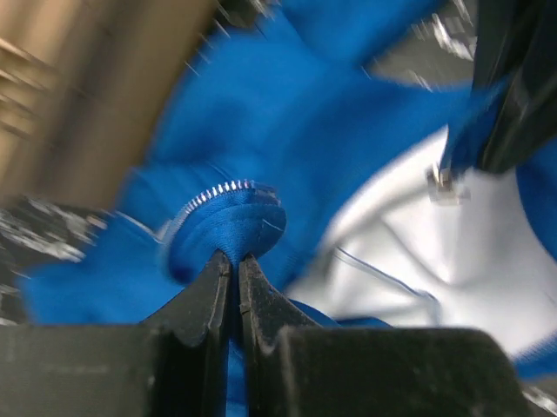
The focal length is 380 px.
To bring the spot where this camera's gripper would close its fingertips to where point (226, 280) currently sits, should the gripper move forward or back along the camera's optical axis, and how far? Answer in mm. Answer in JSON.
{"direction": "back", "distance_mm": 40}

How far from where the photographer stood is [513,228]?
28.7 centimetres

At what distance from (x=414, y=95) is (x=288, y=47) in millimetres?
119

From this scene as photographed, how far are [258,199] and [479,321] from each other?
0.23 m

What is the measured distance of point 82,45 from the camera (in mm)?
307

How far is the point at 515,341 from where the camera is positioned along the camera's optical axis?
0.28 meters

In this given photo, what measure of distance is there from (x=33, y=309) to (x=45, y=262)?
12.2 cm

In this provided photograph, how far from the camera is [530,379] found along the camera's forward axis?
0.29 metres

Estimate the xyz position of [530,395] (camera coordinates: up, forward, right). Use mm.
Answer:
(-135, 286, 180)

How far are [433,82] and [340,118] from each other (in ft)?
0.32

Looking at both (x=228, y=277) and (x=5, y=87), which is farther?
(x=5, y=87)

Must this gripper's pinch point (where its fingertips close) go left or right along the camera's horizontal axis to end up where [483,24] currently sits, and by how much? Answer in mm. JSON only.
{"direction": "right", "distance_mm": 82}

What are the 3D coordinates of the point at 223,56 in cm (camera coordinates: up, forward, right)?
(14.0, 34.4, -5.1)

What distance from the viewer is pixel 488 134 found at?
0.475ft

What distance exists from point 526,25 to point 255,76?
24.5 cm

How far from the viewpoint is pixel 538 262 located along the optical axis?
288 mm

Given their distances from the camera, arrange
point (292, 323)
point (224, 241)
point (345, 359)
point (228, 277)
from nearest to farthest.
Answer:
point (345, 359), point (292, 323), point (228, 277), point (224, 241)

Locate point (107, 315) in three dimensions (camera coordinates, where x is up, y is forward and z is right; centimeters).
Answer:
(-10.1, 33.7, -16.1)

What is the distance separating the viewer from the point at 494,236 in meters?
0.28

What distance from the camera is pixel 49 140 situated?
0.32 metres

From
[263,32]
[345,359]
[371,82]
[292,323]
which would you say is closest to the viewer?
[345,359]

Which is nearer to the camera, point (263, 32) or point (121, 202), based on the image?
point (263, 32)

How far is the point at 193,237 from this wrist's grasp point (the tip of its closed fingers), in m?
0.02

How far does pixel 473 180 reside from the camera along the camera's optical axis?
28.6cm

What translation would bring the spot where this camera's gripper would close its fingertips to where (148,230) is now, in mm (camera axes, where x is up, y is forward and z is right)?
(-4, 229, -117)

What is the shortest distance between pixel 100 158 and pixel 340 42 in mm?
266

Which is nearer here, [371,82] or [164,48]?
[371,82]
